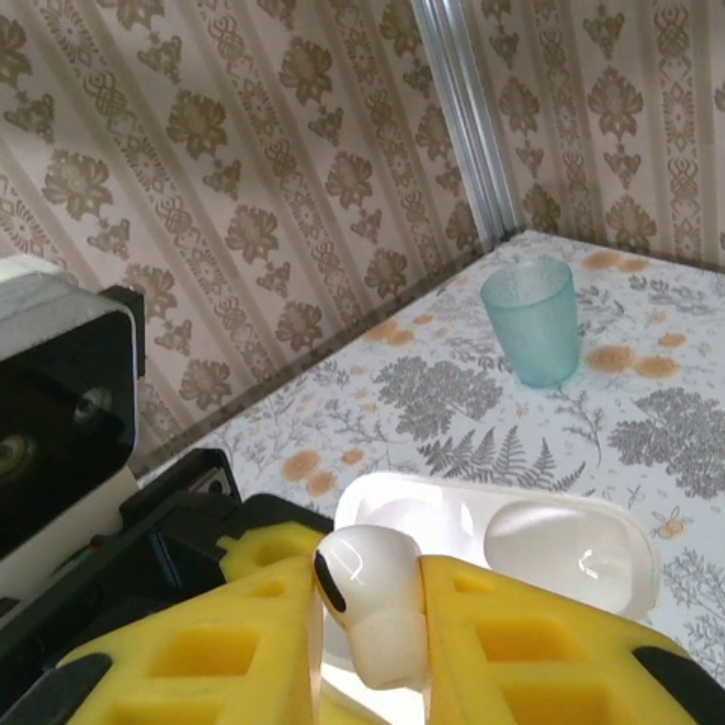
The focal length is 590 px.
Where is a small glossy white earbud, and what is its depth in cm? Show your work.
Pixel: (366, 565)
Endpoints: (363, 526), (379, 688)
Size in pixels = √((379 - 363)² + (688 - 526)²) = 163 px
Actual size ≈ 2.1 cm
Depth = focal length × actual size / size in pixels = 590 × 2.1 / 163 = 7.6 cm
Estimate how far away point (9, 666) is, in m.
0.11
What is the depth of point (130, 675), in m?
0.06
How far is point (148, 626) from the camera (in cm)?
6.9
